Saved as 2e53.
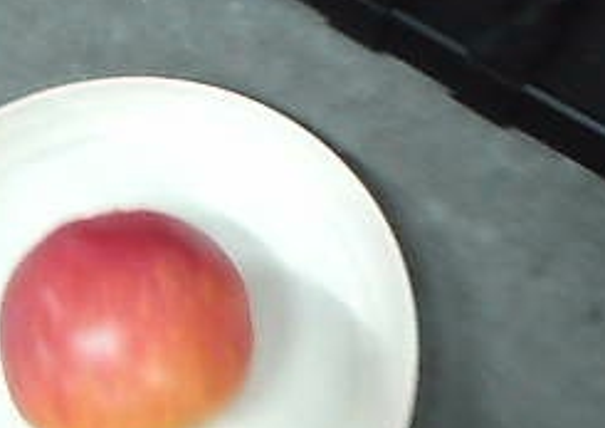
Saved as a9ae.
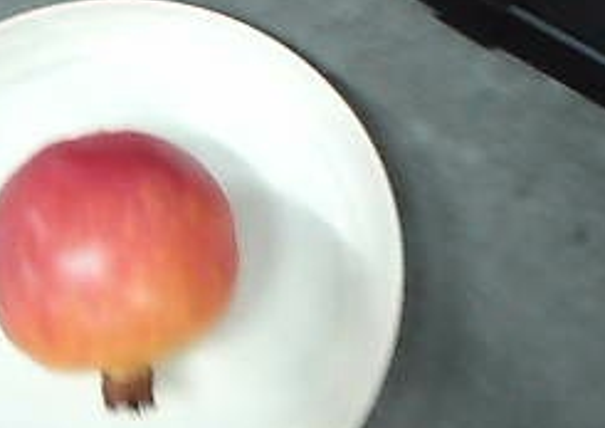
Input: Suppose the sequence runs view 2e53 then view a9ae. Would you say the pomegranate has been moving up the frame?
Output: Yes.
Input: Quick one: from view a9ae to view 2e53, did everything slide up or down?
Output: Down.
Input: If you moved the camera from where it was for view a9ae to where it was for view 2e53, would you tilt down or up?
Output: Up.
